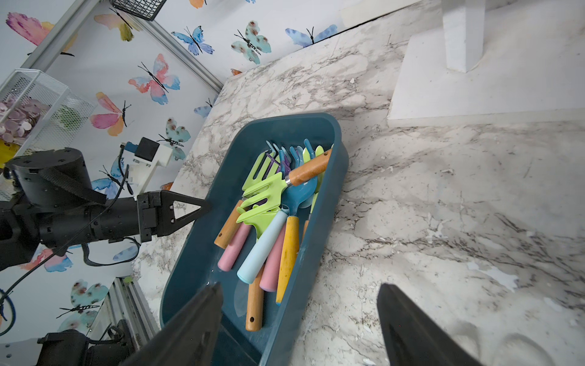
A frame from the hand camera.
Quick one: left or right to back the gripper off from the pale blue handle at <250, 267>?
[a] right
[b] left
a

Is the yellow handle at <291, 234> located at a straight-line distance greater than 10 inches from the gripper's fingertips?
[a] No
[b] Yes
a

